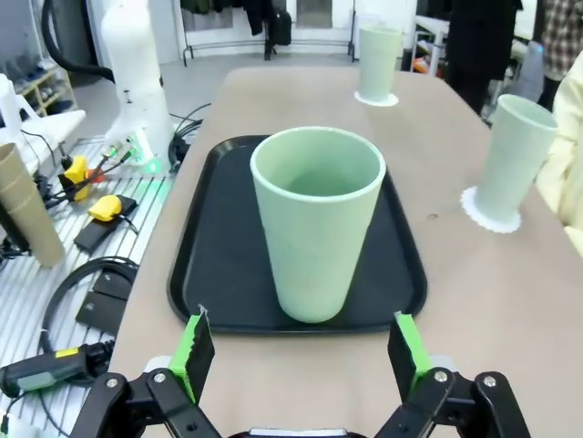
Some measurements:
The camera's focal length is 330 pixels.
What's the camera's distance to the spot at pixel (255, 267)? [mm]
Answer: 324 mm
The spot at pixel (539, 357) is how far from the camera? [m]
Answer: 0.217 m
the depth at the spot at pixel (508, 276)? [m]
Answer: 0.288 m
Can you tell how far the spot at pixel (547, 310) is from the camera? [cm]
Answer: 24.8 cm
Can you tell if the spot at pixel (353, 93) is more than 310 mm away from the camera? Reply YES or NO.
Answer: YES
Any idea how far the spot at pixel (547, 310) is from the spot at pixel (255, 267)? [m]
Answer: 0.302 m
